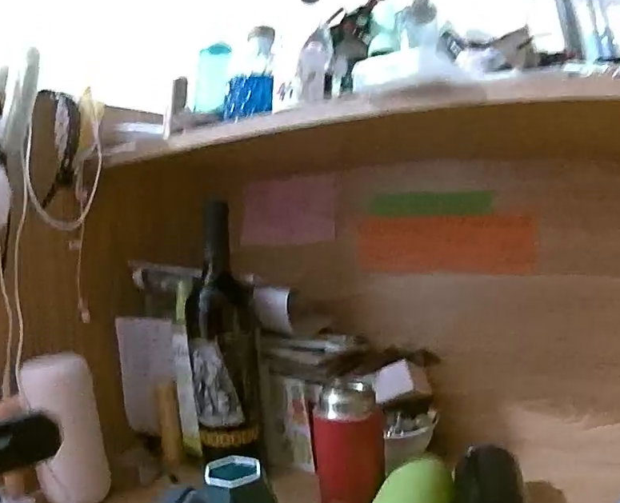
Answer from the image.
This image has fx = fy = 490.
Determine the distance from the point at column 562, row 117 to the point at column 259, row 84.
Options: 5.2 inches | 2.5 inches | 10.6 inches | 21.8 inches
10.6 inches

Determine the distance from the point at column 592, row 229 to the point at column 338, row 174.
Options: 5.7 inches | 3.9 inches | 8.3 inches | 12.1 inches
12.1 inches

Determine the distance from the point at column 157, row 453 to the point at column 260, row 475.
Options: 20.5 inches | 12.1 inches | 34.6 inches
12.1 inches

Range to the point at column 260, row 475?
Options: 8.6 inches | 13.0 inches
13.0 inches

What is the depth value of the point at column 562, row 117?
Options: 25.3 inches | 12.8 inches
12.8 inches

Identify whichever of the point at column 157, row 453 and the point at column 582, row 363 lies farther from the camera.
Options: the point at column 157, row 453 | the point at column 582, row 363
the point at column 157, row 453

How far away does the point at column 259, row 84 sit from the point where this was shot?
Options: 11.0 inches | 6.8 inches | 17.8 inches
17.8 inches

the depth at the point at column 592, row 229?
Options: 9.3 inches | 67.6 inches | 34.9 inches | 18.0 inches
18.0 inches

